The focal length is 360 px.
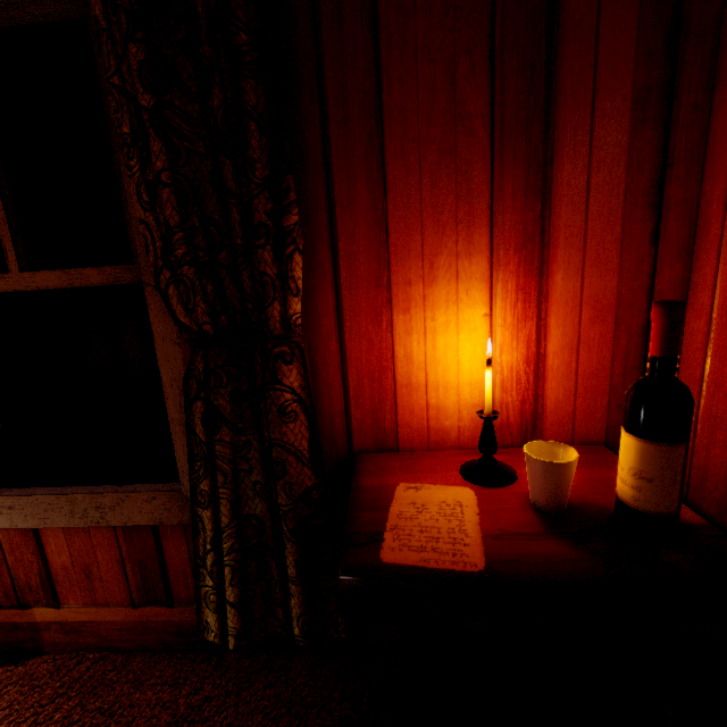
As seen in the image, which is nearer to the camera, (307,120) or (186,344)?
(307,120)

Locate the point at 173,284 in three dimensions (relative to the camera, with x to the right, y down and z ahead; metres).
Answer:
(-0.50, -0.21, 0.96)

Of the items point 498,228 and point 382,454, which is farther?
point 382,454

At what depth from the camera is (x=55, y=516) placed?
1.28 meters

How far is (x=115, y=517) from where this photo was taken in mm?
1265

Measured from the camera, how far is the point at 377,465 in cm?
111

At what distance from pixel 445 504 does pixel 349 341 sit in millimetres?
540

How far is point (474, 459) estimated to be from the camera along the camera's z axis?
3.58 ft

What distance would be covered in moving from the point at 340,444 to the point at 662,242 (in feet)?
3.69

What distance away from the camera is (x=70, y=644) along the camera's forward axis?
1.45 m

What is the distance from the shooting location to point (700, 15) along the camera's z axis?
0.91m

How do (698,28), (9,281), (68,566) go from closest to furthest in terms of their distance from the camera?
1. (698,28)
2. (9,281)
3. (68,566)

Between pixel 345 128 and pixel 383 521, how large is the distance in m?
1.03

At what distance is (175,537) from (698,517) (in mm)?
1534

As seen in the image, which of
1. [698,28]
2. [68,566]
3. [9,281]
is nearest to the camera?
[698,28]

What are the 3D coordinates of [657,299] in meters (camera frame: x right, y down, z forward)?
(0.86, -0.19, 1.06)

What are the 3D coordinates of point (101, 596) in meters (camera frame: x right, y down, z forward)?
(-1.00, 0.89, 1.39)

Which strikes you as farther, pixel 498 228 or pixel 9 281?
pixel 9 281

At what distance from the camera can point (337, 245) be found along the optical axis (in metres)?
1.07

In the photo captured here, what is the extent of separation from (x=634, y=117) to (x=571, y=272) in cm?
41

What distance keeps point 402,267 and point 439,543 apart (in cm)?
73

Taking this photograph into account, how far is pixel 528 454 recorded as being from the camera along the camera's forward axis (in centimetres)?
83

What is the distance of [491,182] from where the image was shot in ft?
3.34
